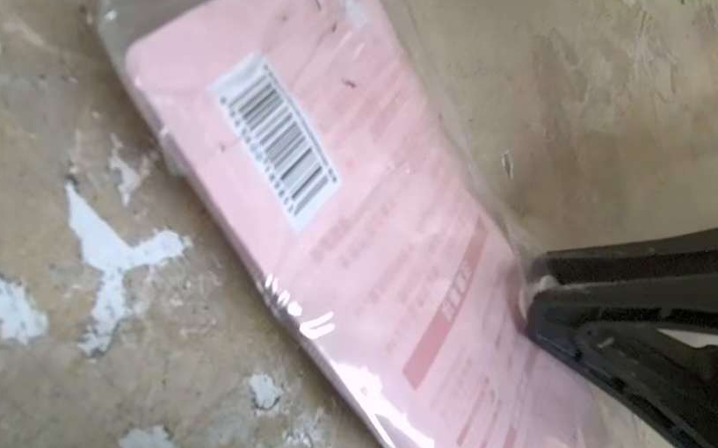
For this image, determine the depth of the surface at 2,9.
Roughly 10.2 cm from the viewpoint.
For this image, determine the depth of the surface at 172,321.
Roughly 10.9 cm from the viewpoint.
For this image, determine the depth of the surface at 192,35.
Roughly 11.1 cm from the viewpoint.
For this image, determine the depth of the surface at 455,323.
Roughly 14.7 cm from the viewpoint.
